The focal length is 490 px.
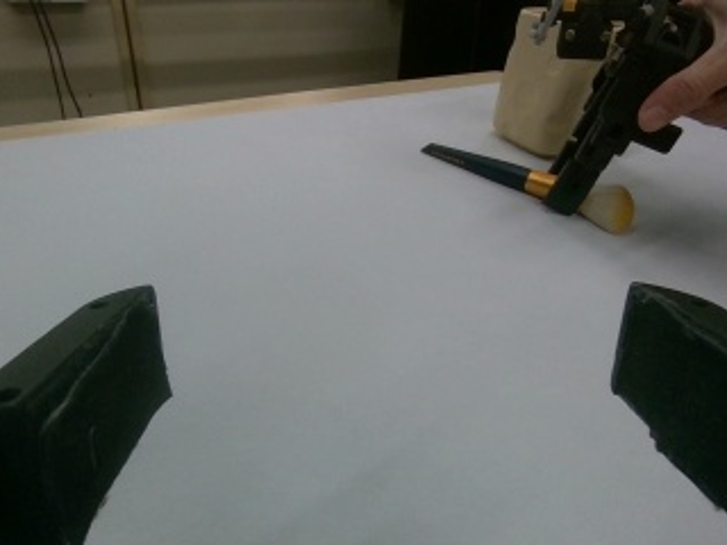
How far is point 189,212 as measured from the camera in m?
0.313

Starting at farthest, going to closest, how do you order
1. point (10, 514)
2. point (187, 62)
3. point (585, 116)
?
point (187, 62) > point (585, 116) > point (10, 514)

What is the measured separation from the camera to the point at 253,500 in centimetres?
16.8

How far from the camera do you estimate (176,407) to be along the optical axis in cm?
19.5

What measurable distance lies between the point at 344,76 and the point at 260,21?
0.366 meters

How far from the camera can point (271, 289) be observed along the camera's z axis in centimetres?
26.0

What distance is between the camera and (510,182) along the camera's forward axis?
0.384 metres

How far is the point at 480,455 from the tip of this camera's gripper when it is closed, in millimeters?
112

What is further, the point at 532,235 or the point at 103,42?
the point at 103,42

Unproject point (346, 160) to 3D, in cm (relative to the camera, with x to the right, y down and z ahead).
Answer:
(-1.4, -9.2, 40.1)

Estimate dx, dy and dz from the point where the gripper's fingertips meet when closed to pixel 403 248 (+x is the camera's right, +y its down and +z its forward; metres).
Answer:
(0.020, -0.021, 0.193)

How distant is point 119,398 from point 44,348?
0.014 meters

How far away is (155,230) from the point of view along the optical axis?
29.1 centimetres

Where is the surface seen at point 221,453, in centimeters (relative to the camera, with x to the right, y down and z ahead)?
(-5.3, 6.8, 18.1)

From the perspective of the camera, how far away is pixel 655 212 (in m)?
0.385

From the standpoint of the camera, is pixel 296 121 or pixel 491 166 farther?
pixel 296 121

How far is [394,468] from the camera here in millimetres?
185

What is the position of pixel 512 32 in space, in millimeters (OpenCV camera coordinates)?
(396, -641, 1329)

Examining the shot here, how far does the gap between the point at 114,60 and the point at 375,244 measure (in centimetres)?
131.1

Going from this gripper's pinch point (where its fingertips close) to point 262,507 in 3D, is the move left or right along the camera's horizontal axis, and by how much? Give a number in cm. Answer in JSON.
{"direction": "left", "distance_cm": 3.9}

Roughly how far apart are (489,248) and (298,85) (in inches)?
59.04

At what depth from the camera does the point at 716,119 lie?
1.006ft

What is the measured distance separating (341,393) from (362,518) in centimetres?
5.4

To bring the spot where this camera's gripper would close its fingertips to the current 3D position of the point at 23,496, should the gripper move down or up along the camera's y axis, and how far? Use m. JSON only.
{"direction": "down", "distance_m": 0.021}

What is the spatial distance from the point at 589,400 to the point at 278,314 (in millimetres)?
150

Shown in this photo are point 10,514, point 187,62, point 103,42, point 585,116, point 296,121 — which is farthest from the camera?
point 187,62
